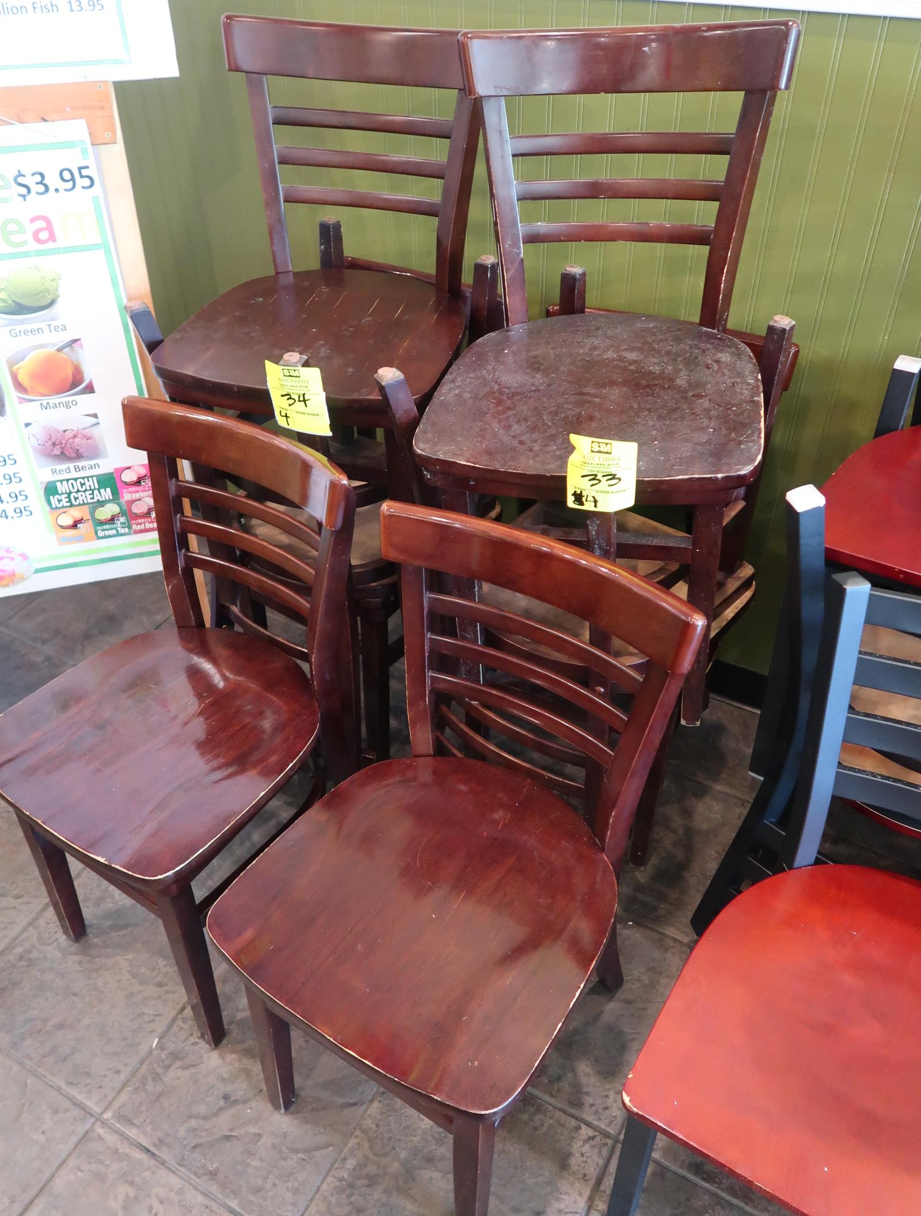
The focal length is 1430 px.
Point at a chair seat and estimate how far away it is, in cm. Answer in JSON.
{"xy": [426, 924], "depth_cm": 152.5}
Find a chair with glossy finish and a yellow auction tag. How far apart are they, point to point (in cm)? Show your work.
Chair with glossy finish: pixel (625, 346), depth ≈ 179.9 cm
Yellow auction tag: pixel (298, 398), depth ≈ 173.7 cm
Difference across the image ≈ 41.2 cm
Depth difference = 179.9 − 173.7 = 6.2 cm
Straight-line distance = √(difference across the image² + depth difference²) = √(41.2² + 6.2²) = 41.7 cm
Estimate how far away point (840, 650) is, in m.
1.409
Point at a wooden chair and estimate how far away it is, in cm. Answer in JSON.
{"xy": [731, 196], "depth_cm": 177.9}
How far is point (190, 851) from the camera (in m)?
1.613
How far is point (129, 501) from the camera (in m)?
2.316
